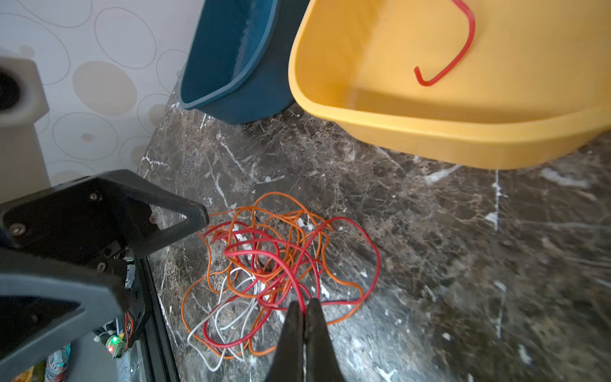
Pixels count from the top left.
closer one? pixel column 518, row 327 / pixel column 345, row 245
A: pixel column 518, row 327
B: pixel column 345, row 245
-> A
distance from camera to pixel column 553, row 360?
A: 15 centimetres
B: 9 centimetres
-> B
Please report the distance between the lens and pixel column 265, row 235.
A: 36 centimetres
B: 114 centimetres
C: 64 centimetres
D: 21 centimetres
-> D
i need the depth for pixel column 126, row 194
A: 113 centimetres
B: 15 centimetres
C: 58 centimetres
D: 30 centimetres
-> B
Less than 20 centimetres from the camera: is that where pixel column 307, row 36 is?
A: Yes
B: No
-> A
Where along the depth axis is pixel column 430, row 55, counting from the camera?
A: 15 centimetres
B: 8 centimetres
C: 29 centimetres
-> A
